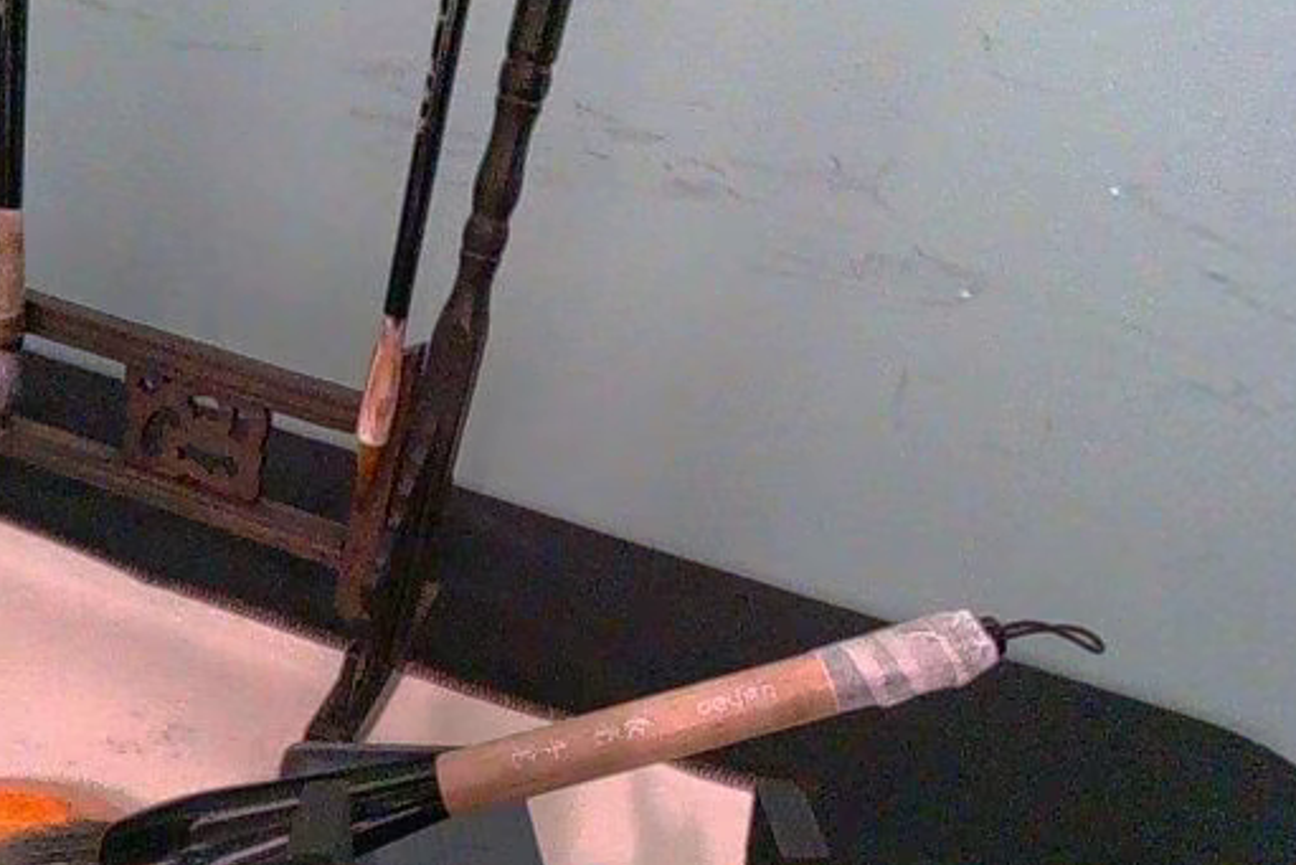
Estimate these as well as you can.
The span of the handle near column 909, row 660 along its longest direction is 11 centimetres.
